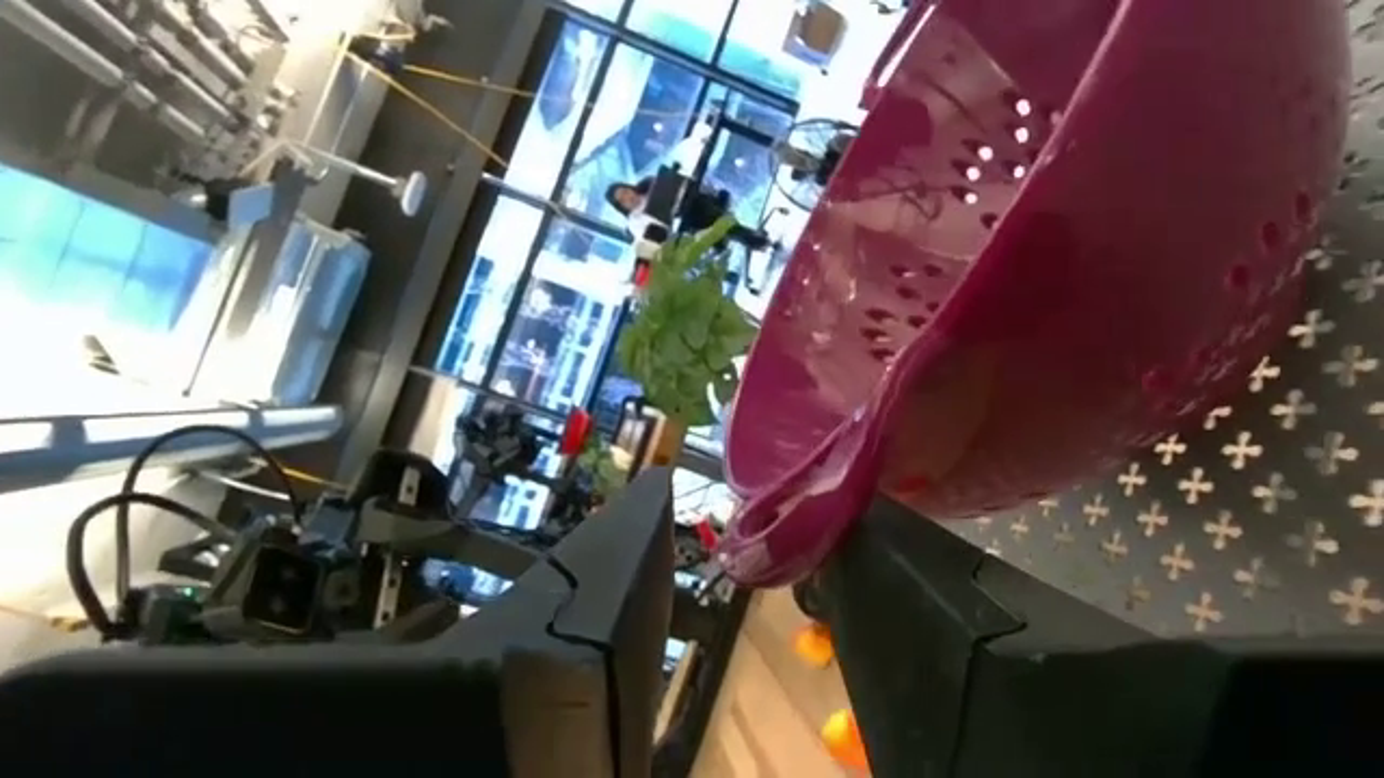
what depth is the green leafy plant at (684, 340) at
24.6 inches
